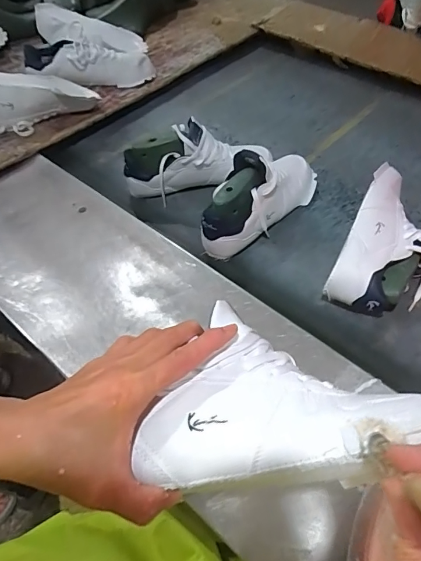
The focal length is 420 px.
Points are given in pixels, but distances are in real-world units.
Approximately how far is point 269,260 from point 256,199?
10.4cm

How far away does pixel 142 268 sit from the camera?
67.1 centimetres

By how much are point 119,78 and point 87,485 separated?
0.933 m

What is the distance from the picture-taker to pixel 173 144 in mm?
729

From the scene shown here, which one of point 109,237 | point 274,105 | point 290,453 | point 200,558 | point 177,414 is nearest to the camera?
point 290,453

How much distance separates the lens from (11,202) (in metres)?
0.802

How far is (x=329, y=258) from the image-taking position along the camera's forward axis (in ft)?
2.191

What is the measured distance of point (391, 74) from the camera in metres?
0.962

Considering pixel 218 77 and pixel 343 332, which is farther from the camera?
pixel 218 77

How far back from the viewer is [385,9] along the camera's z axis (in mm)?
1161

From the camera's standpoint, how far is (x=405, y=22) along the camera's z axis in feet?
3.493

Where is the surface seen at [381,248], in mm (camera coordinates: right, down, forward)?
(249, -48, 581)

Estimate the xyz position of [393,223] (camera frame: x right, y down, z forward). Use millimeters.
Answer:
(281, -88, 607)

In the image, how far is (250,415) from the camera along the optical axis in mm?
289

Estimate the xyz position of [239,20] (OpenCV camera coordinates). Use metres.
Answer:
(0.088, -0.787, 1.192)

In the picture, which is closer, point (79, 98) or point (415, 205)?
point (415, 205)

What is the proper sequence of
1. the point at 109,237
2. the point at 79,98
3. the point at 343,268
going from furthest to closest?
1. the point at 79,98
2. the point at 109,237
3. the point at 343,268

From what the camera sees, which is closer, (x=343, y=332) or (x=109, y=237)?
(x=343, y=332)

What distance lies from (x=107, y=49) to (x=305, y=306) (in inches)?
30.59

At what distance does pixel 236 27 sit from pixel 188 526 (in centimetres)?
122.0

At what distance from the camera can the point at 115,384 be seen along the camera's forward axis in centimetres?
28.4

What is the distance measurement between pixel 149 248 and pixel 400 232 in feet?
1.293

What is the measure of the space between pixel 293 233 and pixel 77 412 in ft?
1.749
